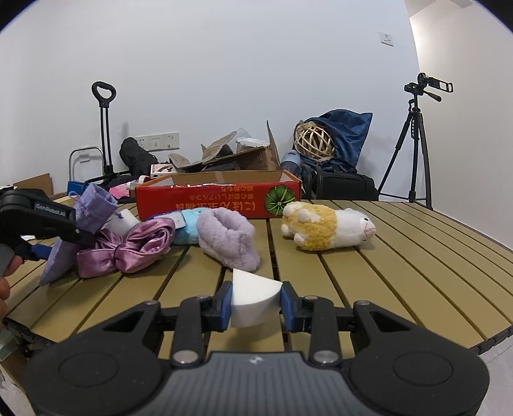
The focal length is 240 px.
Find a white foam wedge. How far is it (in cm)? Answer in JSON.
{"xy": [254, 298], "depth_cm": 12.6}
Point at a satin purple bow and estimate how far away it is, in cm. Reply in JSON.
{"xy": [128, 246], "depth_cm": 24.6}
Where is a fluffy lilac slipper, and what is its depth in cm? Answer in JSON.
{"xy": [227, 239], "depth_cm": 24.7}
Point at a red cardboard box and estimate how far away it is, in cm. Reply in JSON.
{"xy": [221, 195], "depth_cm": 43.9}
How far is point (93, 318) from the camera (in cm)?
16.9
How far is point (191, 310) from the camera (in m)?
0.08
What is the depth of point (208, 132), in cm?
111.9
